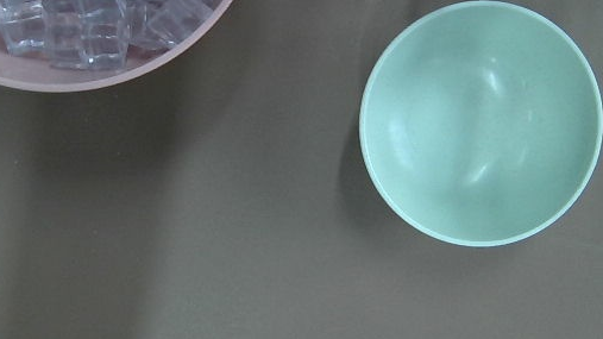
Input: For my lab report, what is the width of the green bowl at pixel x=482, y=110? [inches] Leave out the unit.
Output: 5.4
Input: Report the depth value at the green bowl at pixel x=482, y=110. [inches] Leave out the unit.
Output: 13.8
